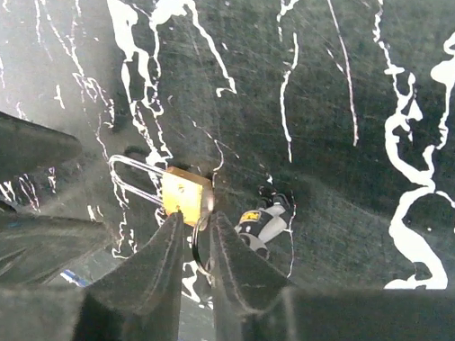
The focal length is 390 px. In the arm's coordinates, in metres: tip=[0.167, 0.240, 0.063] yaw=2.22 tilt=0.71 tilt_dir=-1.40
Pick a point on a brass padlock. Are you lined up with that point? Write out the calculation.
Brass padlock: pixel (185, 197)
Where the gripper would land if lowered vertically: (250, 160)
Error right in the image ≈ -0.030 m
Error up in the image ≈ -0.028 m
Image right, in the arm's axes = (cos(yaw), sin(yaw)) = (cos(2.22), sin(2.22)) = (-0.605, 0.797)
Image up, in the arm's axes = (-sin(yaw), cos(yaw)) = (-0.797, -0.605)
Move = error right × image right + error up × image up = -0.030 × (-0.605, 0.797) + (-0.028) × (-0.797, -0.605) = (0.040, -0.007) m
Target = tip + move = (0.167, 0.240) + (0.040, -0.007) = (0.207, 0.233) m
Distance to move = √(0.040² + (-0.007)²) = 0.041 m
Lined up (within 0.02 m)? 0.041 ≥ 0.02, so no
